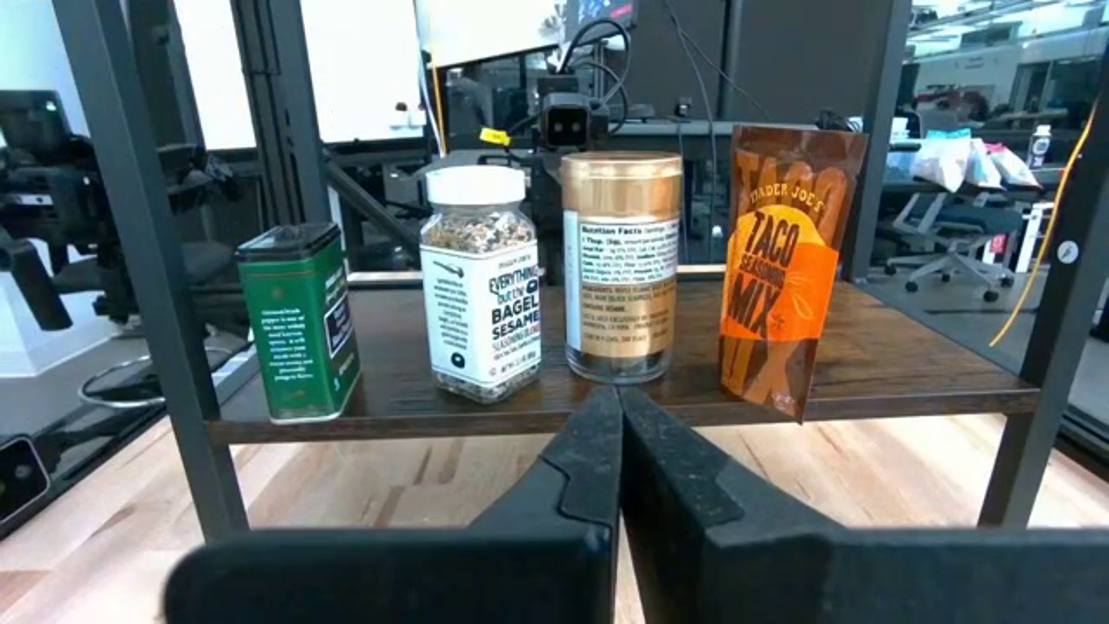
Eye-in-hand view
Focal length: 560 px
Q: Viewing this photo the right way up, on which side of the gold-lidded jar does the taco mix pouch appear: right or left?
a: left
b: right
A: b
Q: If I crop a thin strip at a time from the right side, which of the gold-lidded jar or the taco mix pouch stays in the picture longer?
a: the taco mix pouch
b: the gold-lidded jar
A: b
